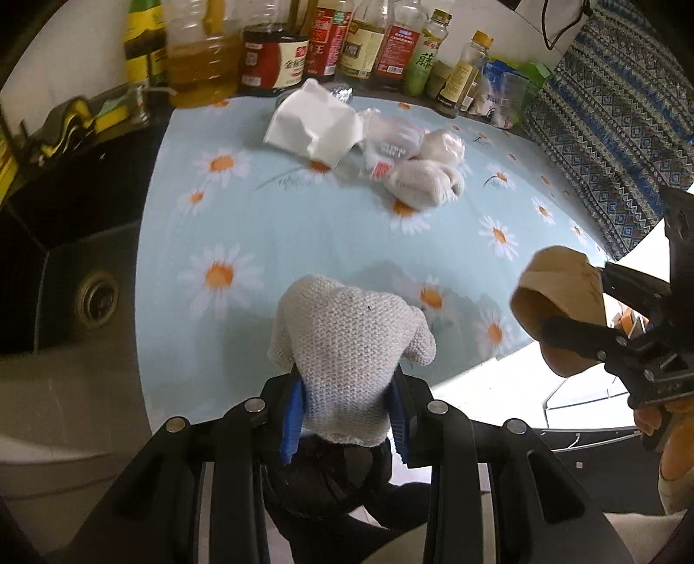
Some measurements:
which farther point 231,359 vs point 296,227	point 296,227
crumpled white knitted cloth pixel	347,342
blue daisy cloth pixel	269,226
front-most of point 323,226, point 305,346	point 305,346
